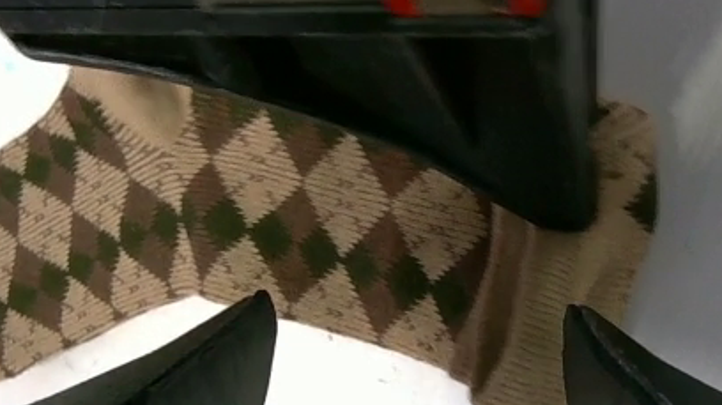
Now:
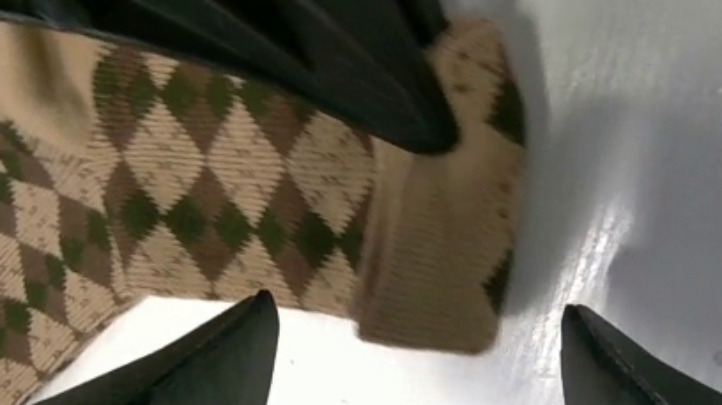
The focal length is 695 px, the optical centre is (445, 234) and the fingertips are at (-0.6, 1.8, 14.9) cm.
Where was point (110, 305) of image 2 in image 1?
[162, 297]
